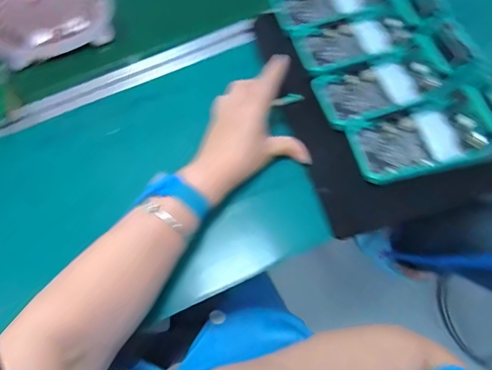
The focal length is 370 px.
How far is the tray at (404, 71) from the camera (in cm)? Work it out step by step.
Edge pixels: (322, 111), (474, 44)
Physical size ≈ 20.2 cm
Size in the image = √((474 − 322)² + (111 − 44)²) = 166 px
Distance = focal length × physical size / size in the image = 370 × 20.2 / 166 = 45.0 cm
